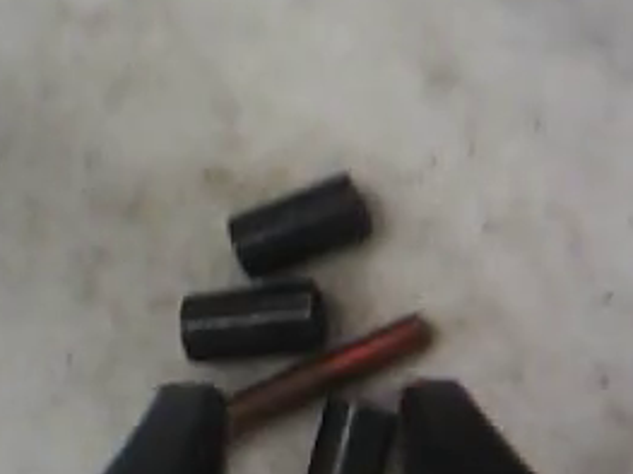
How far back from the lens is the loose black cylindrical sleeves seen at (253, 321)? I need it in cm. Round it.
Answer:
29 cm
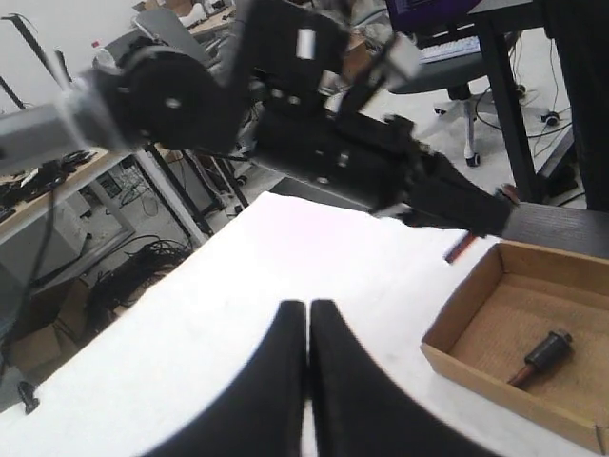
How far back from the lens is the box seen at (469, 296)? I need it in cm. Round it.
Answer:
48 cm
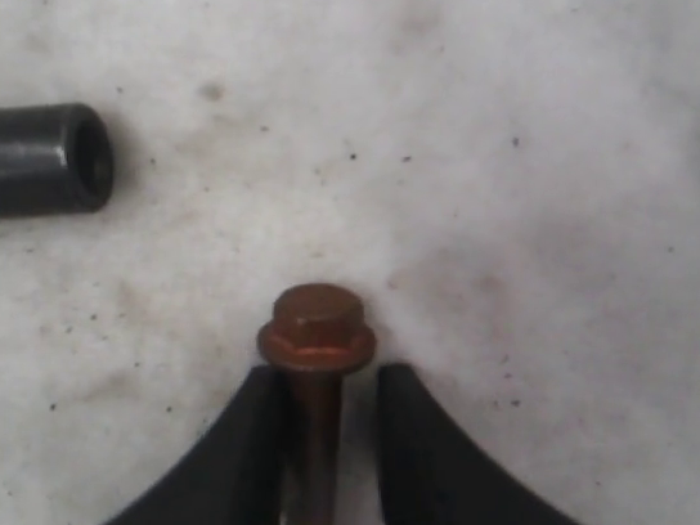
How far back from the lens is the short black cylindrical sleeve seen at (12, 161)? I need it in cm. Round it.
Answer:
9 cm
